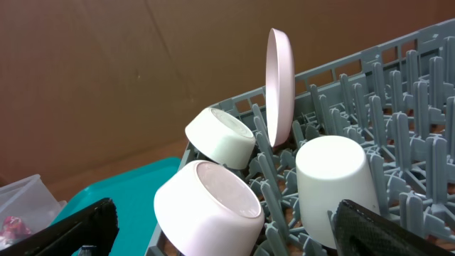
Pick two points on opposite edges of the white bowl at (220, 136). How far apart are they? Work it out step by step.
Physical size ~ 10.1 cm
Edge pixels: (193, 120), (250, 155)
Size in the image = sqrt((250 - 193)**2 + (155 - 120)**2) = 67 px
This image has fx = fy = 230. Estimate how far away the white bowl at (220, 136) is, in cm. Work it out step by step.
Depth = focal length * physical size / size in the image = 230 * 10.1 / 67 = 34.7 cm
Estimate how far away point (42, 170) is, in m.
0.748
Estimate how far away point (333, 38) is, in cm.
53.3
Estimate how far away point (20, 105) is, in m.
0.641
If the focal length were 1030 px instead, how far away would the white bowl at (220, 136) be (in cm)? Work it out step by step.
Depth = focal length * physical size / size in the image = 1030 * 10.1 / 67 = 155.3 cm
